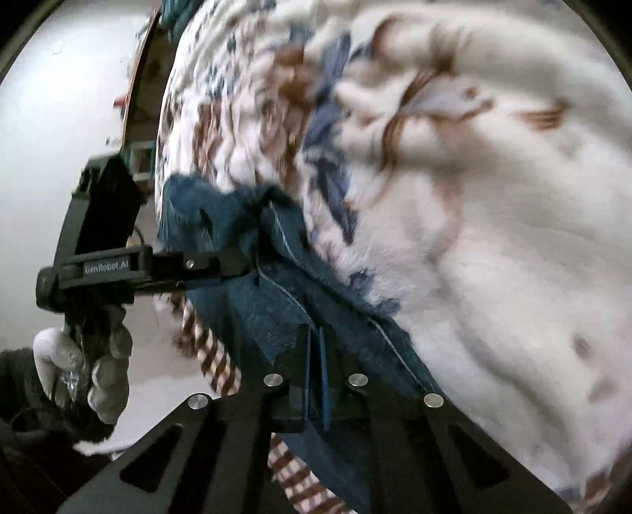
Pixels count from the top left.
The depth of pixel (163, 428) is 2.0 in.
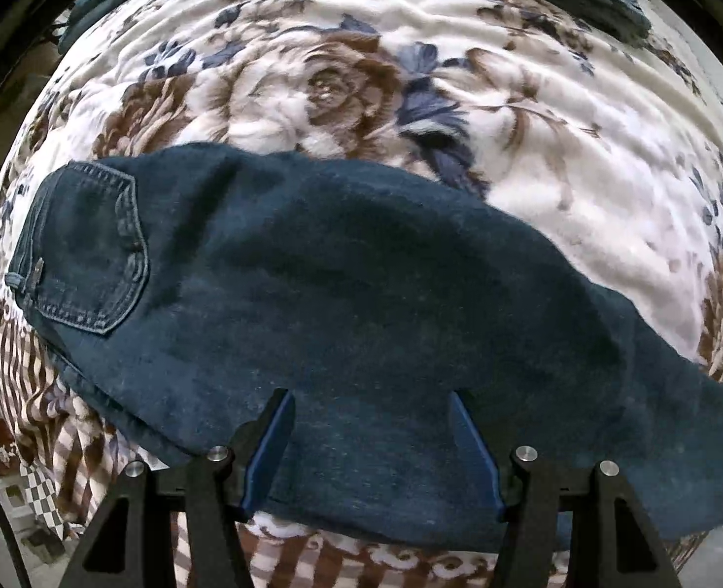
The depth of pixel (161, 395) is 5.2 in.
